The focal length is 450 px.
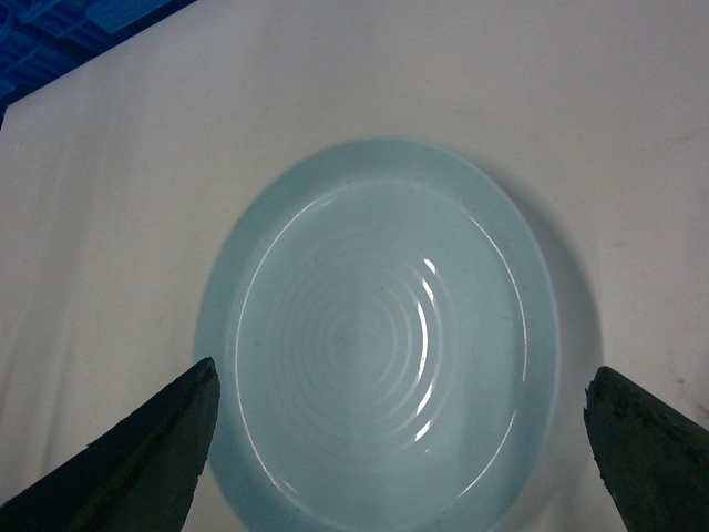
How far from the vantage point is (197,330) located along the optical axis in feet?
0.803

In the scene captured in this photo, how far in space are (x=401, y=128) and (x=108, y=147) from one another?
300mm

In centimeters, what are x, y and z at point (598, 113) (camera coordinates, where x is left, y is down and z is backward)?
(-9.0, -6.2, -16.7)

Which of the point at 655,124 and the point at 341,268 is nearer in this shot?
the point at 655,124

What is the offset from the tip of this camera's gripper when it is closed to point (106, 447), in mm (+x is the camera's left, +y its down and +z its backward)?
(50, 5, 30)

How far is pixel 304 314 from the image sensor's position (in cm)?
22.0

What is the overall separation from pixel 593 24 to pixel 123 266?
324 mm

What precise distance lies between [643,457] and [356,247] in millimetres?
148

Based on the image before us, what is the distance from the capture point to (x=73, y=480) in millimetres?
65

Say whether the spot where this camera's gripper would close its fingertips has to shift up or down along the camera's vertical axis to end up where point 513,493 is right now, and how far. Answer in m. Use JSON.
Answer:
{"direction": "down", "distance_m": 0.051}

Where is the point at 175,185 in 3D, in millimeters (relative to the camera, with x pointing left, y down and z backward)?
(131, -64, -314)

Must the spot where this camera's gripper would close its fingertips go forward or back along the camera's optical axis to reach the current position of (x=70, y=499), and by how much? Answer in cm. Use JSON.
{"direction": "back", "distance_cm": 3.9}

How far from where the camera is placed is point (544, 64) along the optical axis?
0.182 m

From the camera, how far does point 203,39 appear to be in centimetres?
33.4

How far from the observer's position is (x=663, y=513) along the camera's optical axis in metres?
0.077

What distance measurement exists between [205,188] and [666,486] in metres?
0.281

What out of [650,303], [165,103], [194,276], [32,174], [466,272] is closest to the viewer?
[650,303]

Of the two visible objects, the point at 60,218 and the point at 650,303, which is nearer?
the point at 650,303

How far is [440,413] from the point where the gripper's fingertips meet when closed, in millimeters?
80

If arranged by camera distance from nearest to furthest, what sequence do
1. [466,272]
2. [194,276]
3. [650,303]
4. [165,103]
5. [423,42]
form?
[650,303], [466,272], [423,42], [194,276], [165,103]

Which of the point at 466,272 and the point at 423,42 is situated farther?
the point at 423,42

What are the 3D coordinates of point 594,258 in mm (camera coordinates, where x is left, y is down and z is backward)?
(-82, -6, -155)

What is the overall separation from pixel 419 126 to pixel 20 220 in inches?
18.19

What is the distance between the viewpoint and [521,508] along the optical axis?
0.148m

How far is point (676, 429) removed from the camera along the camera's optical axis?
0.078m

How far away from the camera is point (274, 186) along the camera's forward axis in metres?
0.230

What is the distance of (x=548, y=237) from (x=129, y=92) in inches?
14.97
